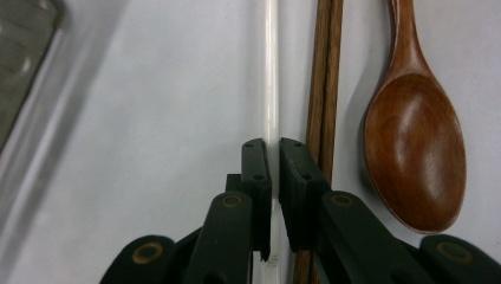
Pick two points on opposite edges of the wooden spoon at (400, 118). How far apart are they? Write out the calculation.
Actual size ≈ 3.8 cm
Edges: (364, 125), (453, 109)
Size in pixels = √((453 - 364)² + (125 - 109)²) = 90 px
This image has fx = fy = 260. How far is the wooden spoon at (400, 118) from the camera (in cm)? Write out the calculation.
Depth = focal length × actual size / size in pixels = 260 × 3.8 / 90 = 11.0 cm
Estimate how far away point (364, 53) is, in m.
0.117
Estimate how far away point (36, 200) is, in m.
0.120
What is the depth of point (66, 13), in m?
0.116
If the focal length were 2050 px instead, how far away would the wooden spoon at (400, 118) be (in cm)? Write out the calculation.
Depth = focal length × actual size / size in pixels = 2050 × 3.8 / 90 = 86.6 cm
